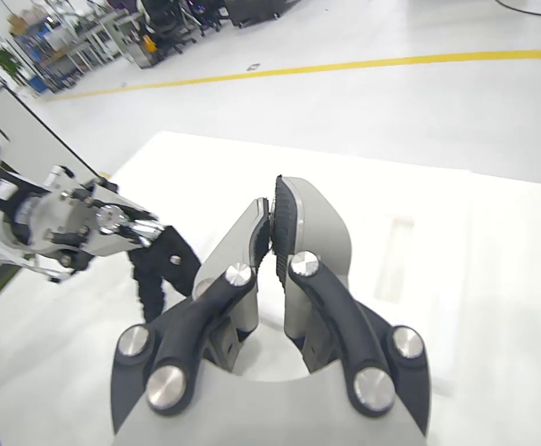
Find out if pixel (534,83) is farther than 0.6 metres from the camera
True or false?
true
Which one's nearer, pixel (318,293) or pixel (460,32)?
pixel (318,293)
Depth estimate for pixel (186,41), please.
about 4.17 metres
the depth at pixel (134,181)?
about 0.63 metres
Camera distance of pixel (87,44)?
about 4.96 metres
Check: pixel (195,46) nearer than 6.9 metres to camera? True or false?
true
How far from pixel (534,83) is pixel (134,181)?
about 1.70 metres
